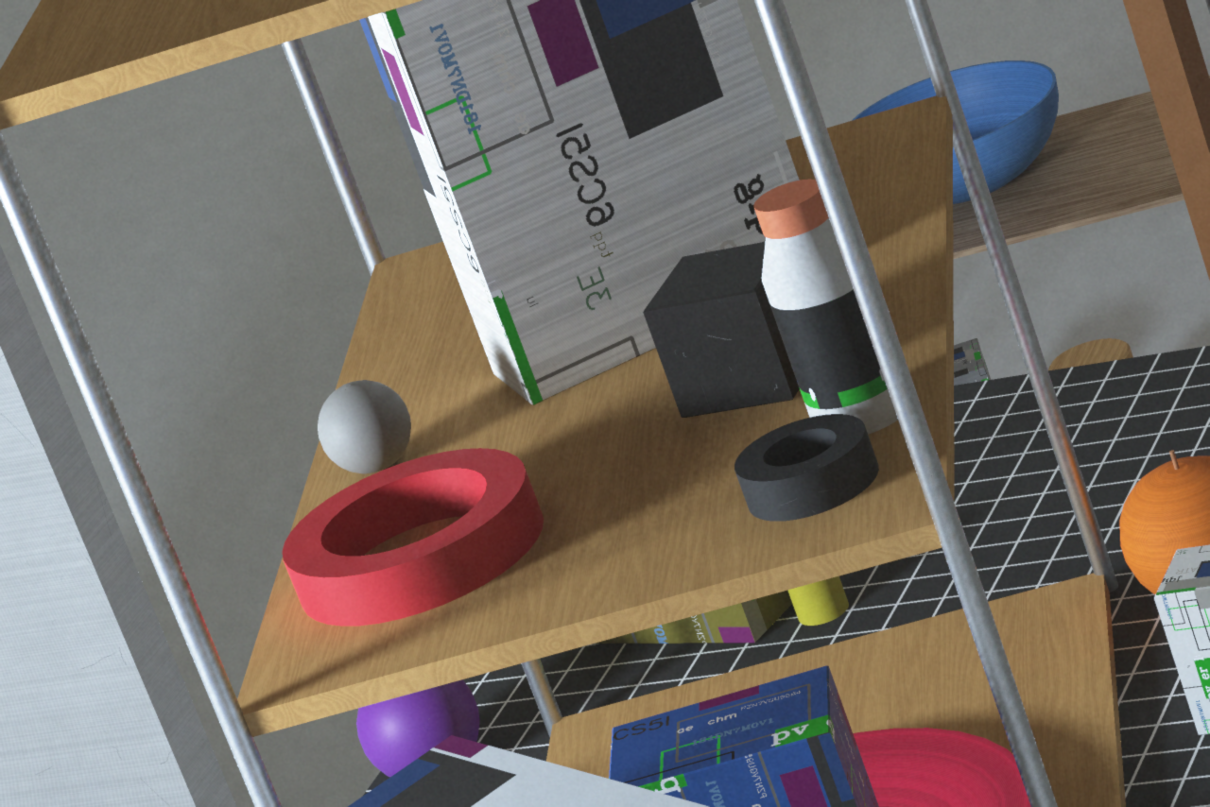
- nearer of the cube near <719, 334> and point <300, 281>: The cube near <719, 334>.
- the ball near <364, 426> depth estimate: 1.99 m.
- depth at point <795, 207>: 1.84 m.
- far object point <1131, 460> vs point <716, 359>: Point <1131, 460>.
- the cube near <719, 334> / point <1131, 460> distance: 0.60 m.
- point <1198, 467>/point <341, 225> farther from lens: Point <341, 225>.
